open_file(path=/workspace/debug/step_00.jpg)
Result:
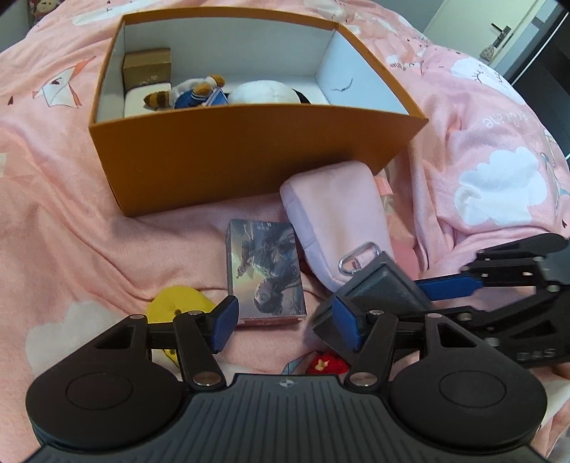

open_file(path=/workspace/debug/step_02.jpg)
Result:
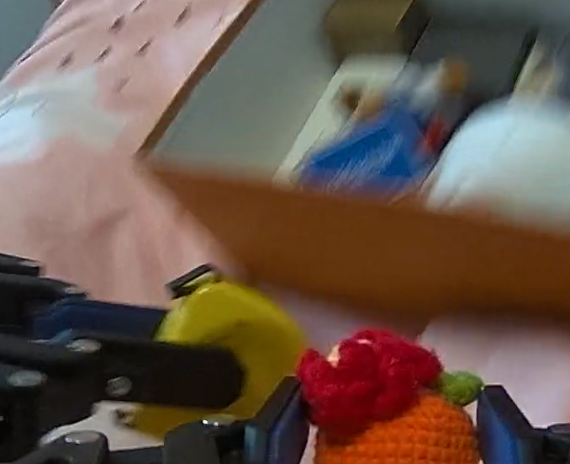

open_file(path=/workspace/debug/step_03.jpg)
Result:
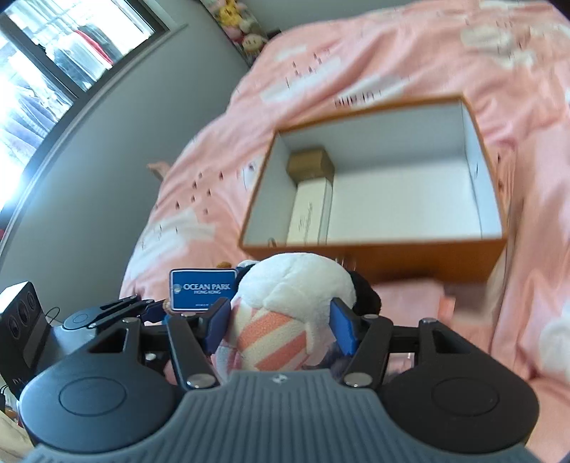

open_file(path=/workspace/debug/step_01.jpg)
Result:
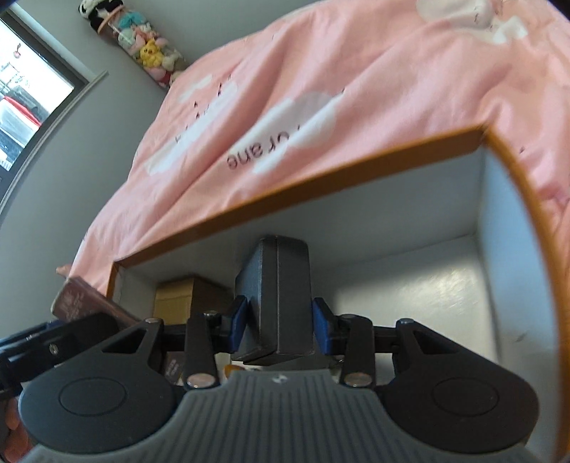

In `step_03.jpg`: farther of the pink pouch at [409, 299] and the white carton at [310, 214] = white carton
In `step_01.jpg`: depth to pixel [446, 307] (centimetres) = 16.2
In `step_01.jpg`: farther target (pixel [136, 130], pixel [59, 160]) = pixel [136, 130]
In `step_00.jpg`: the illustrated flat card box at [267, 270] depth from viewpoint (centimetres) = 20.9
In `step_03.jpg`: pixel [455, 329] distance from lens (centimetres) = 25.0
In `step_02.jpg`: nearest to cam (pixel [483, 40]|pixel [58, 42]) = pixel [483, 40]
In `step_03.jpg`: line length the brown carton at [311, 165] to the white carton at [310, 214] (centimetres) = 7.7
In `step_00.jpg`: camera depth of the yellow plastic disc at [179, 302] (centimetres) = 18.0
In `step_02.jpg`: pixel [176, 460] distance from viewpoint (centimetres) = 8.8
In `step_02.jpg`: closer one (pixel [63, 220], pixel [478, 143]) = pixel [478, 143]
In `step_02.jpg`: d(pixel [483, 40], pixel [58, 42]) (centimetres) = 40.1
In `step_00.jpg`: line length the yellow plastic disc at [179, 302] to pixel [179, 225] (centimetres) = 7.2
